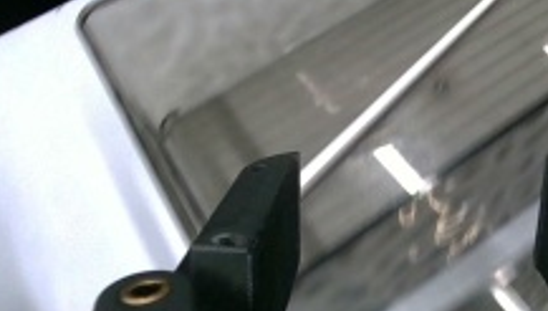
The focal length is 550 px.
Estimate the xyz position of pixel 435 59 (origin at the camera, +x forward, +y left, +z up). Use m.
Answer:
(0.275, -0.084, 0.050)

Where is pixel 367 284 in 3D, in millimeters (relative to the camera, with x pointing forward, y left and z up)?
(184, -32, -44)

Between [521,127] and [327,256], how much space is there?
0.07m

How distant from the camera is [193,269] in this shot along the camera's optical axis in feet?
0.24

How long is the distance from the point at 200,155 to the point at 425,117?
11.2cm

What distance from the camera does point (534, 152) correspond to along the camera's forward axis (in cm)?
18.2

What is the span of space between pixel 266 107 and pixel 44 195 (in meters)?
0.12

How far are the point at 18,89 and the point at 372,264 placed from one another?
257mm

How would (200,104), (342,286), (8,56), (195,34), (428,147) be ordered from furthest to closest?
(8,56) > (200,104) > (195,34) > (428,147) > (342,286)

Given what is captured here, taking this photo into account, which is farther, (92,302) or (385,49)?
(385,49)

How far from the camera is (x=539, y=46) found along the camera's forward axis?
0.866 ft

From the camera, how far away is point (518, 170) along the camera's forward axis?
0.19m

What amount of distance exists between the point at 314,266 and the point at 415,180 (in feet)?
0.35

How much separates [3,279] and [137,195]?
6.8 centimetres

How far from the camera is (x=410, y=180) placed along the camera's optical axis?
24.3 cm

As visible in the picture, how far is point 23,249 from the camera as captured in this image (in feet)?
0.92

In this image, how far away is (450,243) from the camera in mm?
203

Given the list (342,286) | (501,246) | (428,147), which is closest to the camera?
(342,286)

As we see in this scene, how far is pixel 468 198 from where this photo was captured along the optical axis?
177mm

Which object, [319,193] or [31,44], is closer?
[319,193]

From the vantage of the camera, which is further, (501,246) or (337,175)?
(337,175)

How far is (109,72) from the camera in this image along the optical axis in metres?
0.22

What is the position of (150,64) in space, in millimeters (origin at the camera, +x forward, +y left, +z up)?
(271, 56, 43)
